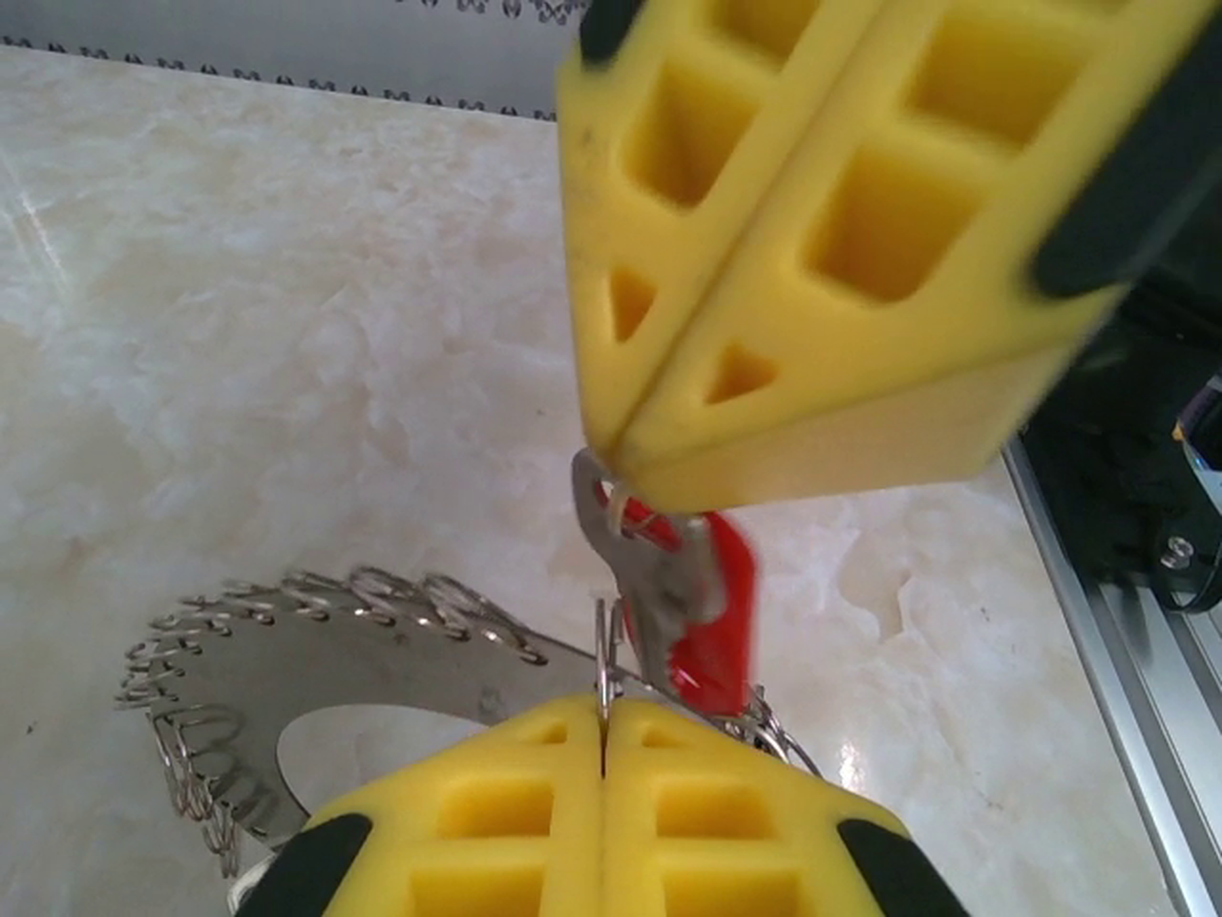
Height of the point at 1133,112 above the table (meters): 0.21
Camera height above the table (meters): 0.23
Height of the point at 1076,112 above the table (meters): 0.21
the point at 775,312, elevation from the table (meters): 0.19
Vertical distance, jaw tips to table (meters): 0.14
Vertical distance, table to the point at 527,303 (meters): 0.00
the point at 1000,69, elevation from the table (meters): 0.21
